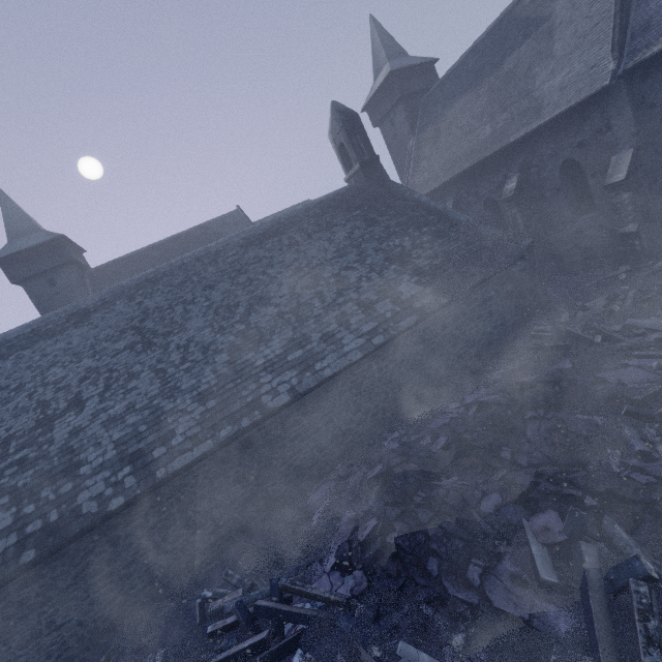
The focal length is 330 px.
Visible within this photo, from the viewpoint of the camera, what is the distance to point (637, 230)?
12.1 meters

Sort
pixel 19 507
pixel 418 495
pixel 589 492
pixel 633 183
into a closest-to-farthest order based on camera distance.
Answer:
pixel 589 492
pixel 418 495
pixel 19 507
pixel 633 183

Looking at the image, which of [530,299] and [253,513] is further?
[530,299]

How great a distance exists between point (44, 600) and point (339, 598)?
738cm

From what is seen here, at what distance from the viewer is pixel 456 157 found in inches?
746

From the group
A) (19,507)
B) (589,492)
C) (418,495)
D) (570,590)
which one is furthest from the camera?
(19,507)

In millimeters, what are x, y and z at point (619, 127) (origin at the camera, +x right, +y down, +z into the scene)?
(10621, -7493, 12203)

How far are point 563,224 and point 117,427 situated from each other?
19.7m

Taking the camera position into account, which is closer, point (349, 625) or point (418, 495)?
point (349, 625)

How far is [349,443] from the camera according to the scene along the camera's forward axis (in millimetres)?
10742

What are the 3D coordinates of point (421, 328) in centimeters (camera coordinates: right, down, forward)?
(319, -9, 1168)

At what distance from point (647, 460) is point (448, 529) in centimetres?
362

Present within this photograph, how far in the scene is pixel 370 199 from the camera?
1653 centimetres

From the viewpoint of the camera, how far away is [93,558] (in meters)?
8.30

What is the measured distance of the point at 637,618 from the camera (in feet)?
12.9

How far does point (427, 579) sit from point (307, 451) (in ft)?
17.2

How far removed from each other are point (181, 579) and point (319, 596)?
4.92 metres

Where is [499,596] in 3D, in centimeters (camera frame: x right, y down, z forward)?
(247, 390, 486)

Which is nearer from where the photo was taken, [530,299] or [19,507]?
[19,507]

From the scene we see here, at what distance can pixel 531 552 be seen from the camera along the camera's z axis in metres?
5.24

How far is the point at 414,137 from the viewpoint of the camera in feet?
77.4

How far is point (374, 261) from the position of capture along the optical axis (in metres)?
13.5

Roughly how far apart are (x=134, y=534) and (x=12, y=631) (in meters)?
3.06
